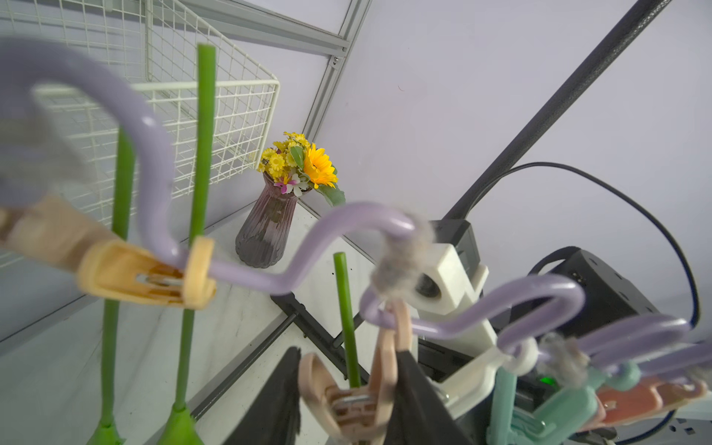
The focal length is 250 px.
- How much reach is still needed along the approach axis to get level with the purple vase seen at (269, 227)?
A: 27.7 inches
B: 14.4 inches
- B
- Should the TCP slide left or right to align with the purple vase seen at (269, 227)?
A: right
B: left
- B
- What's the fingertip-to-target distance if the target is the pink clothespin seen at (346, 400)?
- 0.5 inches
